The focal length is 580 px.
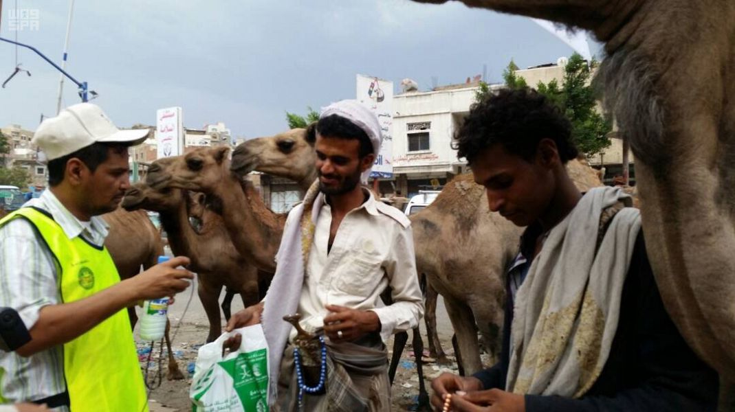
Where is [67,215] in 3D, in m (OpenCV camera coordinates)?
(-1.04, 0.03, 2.00)

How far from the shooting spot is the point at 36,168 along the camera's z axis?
57062 millimetres

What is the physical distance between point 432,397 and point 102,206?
1361 millimetres

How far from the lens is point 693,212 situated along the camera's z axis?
115 cm

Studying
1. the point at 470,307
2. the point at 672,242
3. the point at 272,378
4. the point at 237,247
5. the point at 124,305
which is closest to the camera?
the point at 672,242

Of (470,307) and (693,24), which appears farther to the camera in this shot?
(470,307)

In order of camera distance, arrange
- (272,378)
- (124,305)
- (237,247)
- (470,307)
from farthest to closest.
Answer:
(237,247)
(470,307)
(272,378)
(124,305)

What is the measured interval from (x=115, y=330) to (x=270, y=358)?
633 mm

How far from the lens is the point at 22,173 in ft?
149

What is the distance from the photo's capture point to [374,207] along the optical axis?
8.28ft

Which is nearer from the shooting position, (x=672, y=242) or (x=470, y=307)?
(x=672, y=242)

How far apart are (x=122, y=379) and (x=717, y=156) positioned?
193 cm

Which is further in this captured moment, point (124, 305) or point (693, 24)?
point (124, 305)

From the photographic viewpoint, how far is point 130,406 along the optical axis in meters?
2.06

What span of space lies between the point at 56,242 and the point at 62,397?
494mm

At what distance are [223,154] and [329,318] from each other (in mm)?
4026

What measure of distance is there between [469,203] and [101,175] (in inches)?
132

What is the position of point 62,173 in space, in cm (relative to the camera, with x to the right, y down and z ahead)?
(-108, -12, 205)

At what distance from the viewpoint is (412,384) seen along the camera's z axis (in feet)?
20.5

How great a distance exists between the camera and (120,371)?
6.67 feet

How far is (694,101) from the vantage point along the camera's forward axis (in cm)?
118

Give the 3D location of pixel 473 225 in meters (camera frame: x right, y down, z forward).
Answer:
(0.87, 0.16, 4.72)

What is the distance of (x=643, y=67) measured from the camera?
3.95ft
